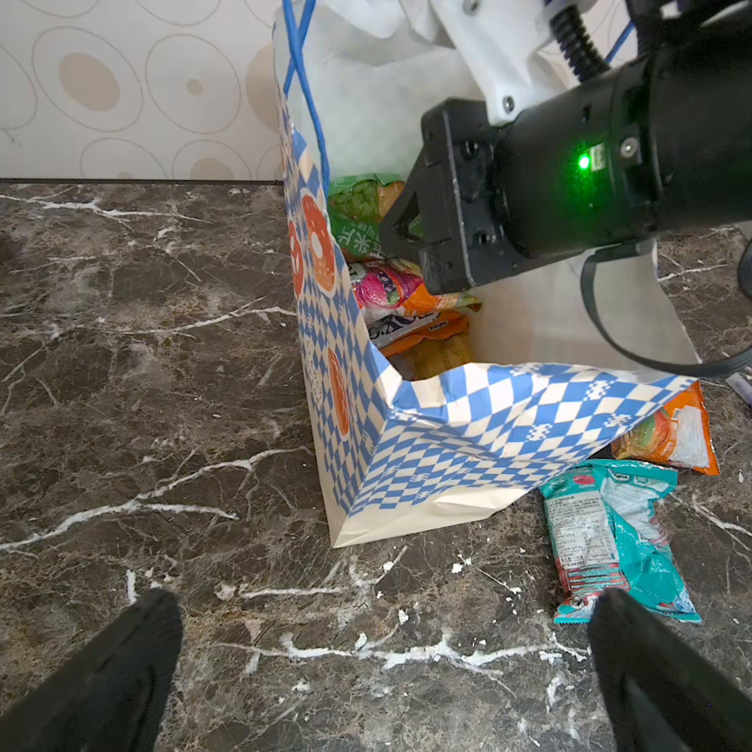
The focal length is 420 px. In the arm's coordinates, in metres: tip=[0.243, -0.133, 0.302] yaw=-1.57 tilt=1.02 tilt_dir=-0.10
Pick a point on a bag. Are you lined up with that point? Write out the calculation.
Bag: pixel (432, 450)
Spot straight below the gripper: (326, 637)
Error right in the picture: about 0.035 m
Error up in the picture: about 0.067 m
Picture right, in the arm's axes = (cos(yaw), sin(yaw)) = (cos(-1.57), sin(-1.57)) = (0.001, -1.000)
Picture up, in the arm's axes = (-sin(yaw), cos(yaw)) = (1.000, 0.001)
Move = error right * picture right + error up * picture up = 0.035 * (0.001, -1.000) + 0.067 * (1.000, 0.001) = (0.067, -0.035) m
Goal = tip + move = (0.243, -0.133) + (0.067, -0.035) = (0.310, -0.168) m
Distance to move = sqrt(0.067^2 + (-0.035)^2) = 0.076 m
Lined up (within 0.02 m)? 0.076 >= 0.02, so no
